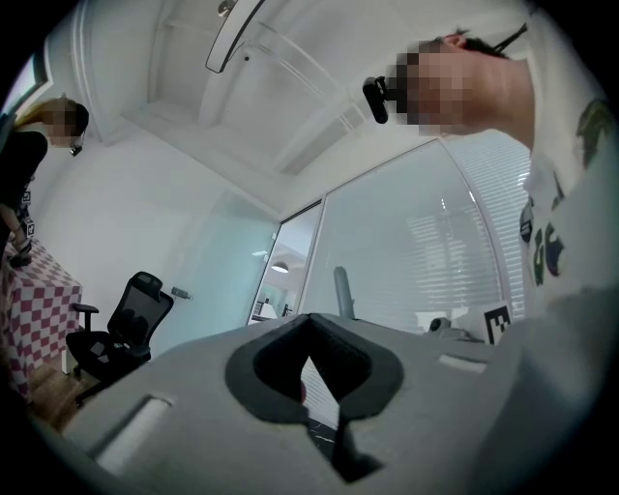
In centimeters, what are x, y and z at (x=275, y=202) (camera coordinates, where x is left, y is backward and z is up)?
(55.5, -227.8, 68.5)

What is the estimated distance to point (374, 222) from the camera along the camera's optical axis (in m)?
0.876

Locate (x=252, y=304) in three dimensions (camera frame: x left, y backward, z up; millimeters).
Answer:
(703, -1678, -739)

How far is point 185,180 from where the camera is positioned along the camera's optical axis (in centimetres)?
140.9

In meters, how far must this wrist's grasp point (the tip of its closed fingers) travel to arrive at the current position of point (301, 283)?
1.052

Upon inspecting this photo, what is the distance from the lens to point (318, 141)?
2.028 meters

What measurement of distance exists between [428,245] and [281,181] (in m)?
2.463

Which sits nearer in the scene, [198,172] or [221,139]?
[198,172]

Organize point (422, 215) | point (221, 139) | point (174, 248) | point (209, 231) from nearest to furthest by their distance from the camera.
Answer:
1. point (422, 215)
2. point (174, 248)
3. point (209, 231)
4. point (221, 139)

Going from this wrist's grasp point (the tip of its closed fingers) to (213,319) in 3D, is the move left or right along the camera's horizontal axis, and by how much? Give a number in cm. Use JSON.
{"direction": "left", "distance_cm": 106.8}

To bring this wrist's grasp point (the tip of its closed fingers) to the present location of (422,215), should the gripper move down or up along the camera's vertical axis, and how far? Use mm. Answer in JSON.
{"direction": "up", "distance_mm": 210}

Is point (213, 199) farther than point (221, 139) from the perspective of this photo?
No

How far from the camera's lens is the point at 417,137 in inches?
32.61

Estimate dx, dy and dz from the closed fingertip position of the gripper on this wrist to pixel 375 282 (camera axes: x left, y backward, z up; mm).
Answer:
(-335, -597, -144)

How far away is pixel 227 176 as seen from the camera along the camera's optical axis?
1825mm

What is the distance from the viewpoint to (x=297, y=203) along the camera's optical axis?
1933mm

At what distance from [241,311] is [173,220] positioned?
1313 mm

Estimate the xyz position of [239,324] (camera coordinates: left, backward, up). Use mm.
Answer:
(834, -1516, -949)

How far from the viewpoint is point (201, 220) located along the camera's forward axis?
4.839 ft

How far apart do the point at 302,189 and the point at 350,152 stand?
0.843m

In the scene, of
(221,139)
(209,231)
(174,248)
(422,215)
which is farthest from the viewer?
(221,139)

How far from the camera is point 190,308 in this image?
121.0cm

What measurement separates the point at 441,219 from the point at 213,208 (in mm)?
2122

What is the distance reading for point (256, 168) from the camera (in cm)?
218.5

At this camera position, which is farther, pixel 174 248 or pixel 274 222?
pixel 274 222

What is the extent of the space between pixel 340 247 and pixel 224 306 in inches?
56.75

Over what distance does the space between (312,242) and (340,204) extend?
0.408 meters
